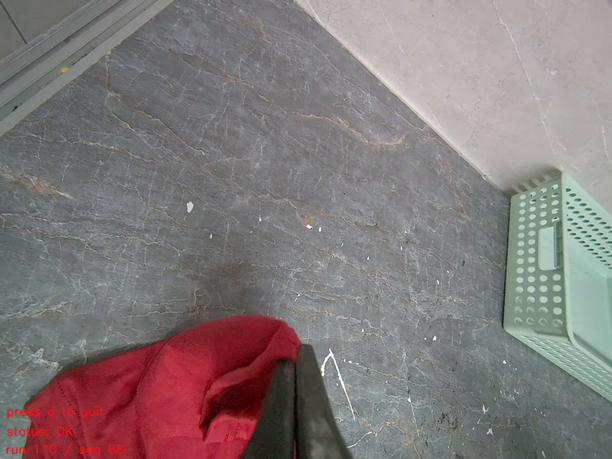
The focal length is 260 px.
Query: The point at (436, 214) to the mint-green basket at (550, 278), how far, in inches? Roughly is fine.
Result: Around 7 inches.
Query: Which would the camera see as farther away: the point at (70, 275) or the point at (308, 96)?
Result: It's the point at (308, 96).
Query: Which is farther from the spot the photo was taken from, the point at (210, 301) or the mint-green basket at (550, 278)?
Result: the mint-green basket at (550, 278)
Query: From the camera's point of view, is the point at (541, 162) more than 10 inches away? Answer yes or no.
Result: yes
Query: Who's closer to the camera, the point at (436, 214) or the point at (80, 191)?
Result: Looks like the point at (80, 191).
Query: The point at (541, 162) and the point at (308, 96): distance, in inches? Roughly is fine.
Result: My estimate is 16 inches.
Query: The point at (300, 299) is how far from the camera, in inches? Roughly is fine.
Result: 11 inches from the camera.
